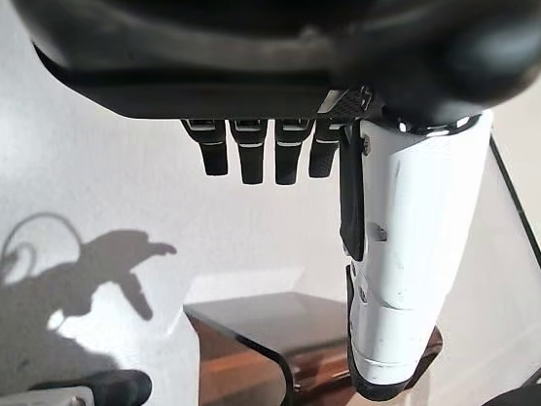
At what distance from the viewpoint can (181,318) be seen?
1.971 feet

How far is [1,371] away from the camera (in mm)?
456

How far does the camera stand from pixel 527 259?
1447mm

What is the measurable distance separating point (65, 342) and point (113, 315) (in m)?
0.074

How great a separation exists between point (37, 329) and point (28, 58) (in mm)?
493

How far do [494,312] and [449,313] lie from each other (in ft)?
0.968

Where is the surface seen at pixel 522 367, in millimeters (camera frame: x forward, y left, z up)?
(1174, -949, -619)

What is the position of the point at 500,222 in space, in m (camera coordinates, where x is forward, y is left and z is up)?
(1.416, -1.039, -0.088)

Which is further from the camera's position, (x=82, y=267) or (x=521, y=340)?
(x=521, y=340)

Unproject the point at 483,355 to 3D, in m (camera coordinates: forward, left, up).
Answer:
(1.072, -0.727, -0.523)

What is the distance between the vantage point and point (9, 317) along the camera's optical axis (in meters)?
0.476

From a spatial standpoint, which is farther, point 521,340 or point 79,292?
point 521,340

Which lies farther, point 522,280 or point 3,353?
point 522,280

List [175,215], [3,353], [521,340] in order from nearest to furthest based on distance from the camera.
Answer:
[3,353] → [175,215] → [521,340]

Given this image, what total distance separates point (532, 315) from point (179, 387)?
1.488 meters

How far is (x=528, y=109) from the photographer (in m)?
1.504

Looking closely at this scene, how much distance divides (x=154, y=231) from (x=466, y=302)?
1.088 metres

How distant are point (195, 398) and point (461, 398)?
849mm

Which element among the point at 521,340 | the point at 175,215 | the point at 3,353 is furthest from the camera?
the point at 521,340

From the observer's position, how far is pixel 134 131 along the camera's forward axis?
0.660m

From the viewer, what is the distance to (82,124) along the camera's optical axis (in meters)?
0.612

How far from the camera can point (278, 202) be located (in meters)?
0.799

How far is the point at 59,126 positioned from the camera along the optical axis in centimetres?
59.1
